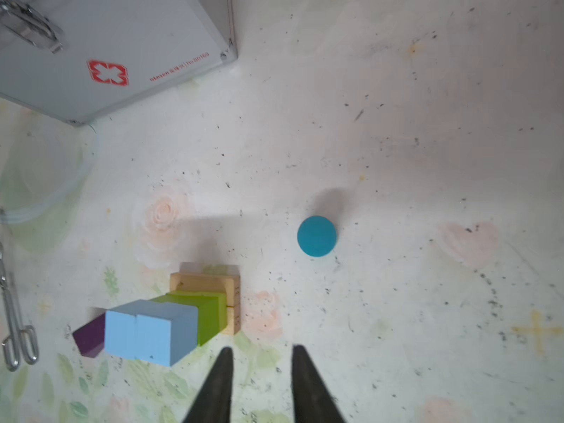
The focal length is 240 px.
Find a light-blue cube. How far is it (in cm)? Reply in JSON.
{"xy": [166, 323], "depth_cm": 15.5}
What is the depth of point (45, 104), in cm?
27.6
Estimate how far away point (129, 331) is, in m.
0.17
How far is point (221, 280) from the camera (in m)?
0.23
